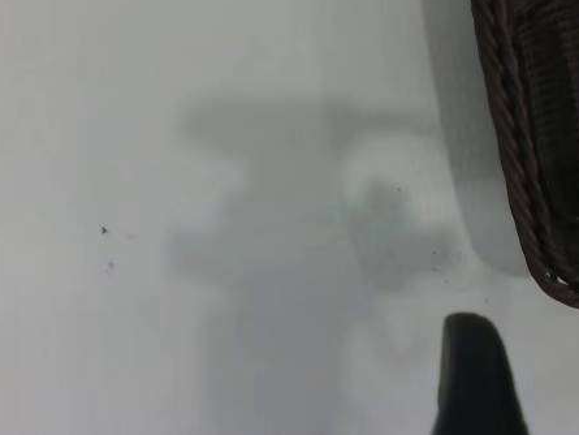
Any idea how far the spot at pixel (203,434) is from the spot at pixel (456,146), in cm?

22.6cm

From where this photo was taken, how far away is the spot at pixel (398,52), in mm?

459mm

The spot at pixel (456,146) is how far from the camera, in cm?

46.2cm

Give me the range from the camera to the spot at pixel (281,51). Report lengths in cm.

46.2cm

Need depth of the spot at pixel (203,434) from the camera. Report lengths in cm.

48.0cm

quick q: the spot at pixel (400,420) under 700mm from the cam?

yes

